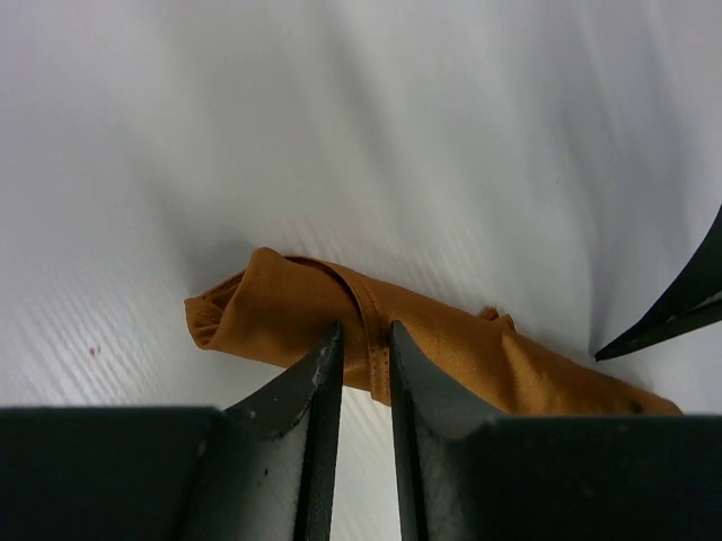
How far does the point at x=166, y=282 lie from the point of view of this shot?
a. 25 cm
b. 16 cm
b.

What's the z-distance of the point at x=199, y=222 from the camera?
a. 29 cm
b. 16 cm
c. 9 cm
b.

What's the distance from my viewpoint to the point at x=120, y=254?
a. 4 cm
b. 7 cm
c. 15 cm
c.

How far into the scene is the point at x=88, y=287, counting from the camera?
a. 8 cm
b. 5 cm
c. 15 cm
c.

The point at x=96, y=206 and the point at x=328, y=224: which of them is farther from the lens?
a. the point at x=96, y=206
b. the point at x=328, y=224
b.

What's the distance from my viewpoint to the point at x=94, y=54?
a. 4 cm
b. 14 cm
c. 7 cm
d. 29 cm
b.

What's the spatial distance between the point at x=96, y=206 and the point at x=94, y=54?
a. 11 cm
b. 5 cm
b.

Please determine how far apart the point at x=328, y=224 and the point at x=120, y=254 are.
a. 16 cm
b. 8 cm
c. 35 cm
b.

